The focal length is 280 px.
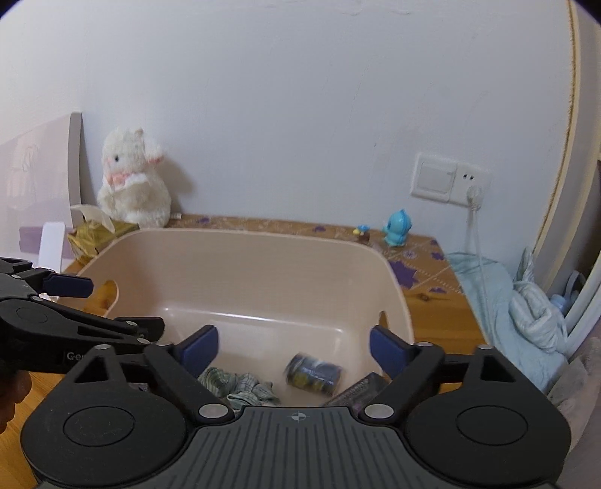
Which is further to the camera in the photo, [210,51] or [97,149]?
[97,149]

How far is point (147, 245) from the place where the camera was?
30.4 cm

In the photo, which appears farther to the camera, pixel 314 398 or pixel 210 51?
pixel 210 51

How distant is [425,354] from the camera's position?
0.281ft

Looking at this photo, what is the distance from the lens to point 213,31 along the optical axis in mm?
381

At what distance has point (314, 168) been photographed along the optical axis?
0.53m

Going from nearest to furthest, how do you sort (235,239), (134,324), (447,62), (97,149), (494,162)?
(134,324)
(235,239)
(447,62)
(494,162)
(97,149)

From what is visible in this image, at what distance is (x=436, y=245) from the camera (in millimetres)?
540

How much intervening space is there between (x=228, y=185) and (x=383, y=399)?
1.866 feet

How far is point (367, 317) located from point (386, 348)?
174 mm

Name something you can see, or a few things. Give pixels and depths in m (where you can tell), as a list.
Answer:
- checked cloth (240, 389)
- blue figurine (396, 228): 0.502 m
- dark card box (362, 391): 0.165 m

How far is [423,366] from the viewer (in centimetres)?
7.7

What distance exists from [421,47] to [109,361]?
0.59m

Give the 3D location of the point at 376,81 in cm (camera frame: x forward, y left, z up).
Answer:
(41.6, -14.5, 33.6)

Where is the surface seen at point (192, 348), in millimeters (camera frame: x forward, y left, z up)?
(108, 43, -35)

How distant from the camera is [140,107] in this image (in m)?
0.47

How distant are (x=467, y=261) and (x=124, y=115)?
866 millimetres

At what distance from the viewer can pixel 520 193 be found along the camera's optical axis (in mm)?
479
